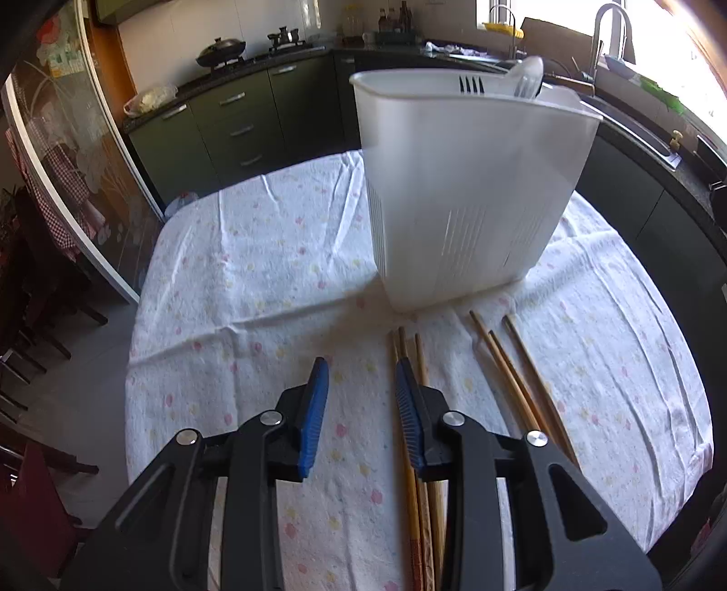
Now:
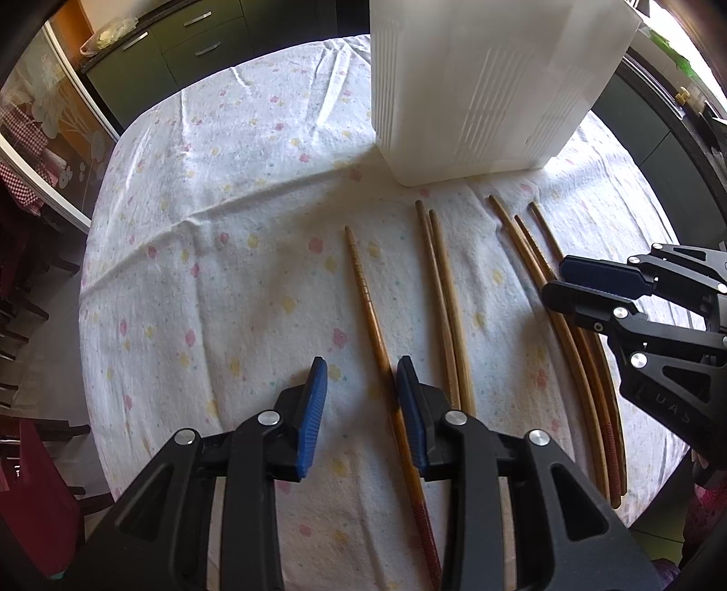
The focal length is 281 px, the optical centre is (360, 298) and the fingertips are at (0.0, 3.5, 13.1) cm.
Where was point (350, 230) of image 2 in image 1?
[353, 350]
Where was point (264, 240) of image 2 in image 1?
[289, 353]
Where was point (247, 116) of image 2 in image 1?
[276, 235]
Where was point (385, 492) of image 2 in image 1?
[369, 544]
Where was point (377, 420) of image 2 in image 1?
[366, 490]
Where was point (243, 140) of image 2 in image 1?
[273, 260]
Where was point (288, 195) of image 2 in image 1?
[308, 317]
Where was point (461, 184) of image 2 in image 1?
[445, 307]
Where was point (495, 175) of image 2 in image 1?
[476, 295]
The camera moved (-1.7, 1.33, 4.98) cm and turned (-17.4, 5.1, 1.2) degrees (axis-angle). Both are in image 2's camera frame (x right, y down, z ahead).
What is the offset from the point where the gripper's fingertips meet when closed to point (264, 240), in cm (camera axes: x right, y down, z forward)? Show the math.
Match in image 1: (289, 353)
Lens distortion: too large to triangulate
Estimated depth ≈ 14.9 cm
Right of the camera ≈ -5.4 cm
Down from the camera ≈ -3.2 cm
From the fingertips = (right, down, depth) − fingertips = (-5.4, -3.2, 14.9) − (0.0, 3.5, 13.1) = (-5.4, -6.7, 1.8) cm
Would the fingertips close on that exact spot? no
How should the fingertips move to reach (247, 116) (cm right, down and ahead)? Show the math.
Match in image 1: (276, 235)
Lens distortion: too large to triangulate
Estimated depth ≈ 18.7 cm
Right of the camera ≈ -9.6 cm
Down from the camera ≈ -15.4 cm
From the fingertips = (right, down, depth) − fingertips = (-9.6, -15.4, 18.7) − (0.0, 3.5, 13.1) = (-9.6, -18.9, 5.6) cm
Would the fingertips close on that exact spot? no
